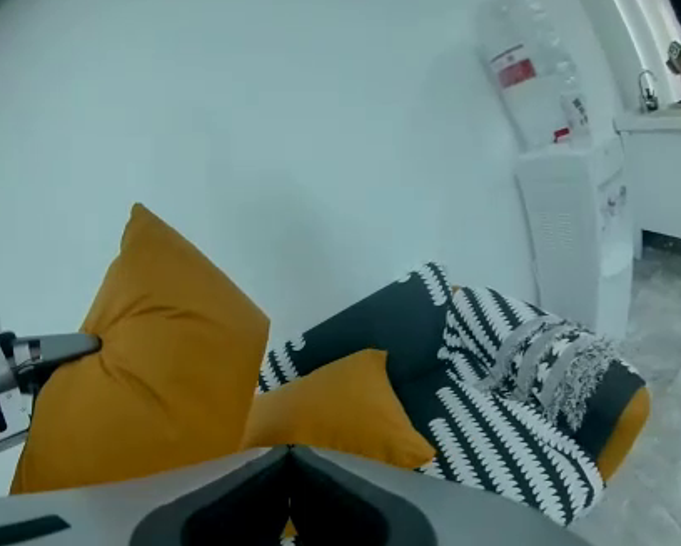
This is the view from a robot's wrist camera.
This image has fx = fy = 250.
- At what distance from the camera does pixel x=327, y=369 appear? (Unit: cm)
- Approx. 59.2cm.
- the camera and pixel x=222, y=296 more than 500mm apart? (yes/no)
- No.
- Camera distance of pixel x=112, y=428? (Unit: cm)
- Approx. 16.3cm.
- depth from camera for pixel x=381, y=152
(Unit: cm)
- Approx. 75.5cm.
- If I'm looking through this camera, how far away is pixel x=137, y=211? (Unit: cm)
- Approx. 30.4cm.
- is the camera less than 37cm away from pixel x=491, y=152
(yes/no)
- No.
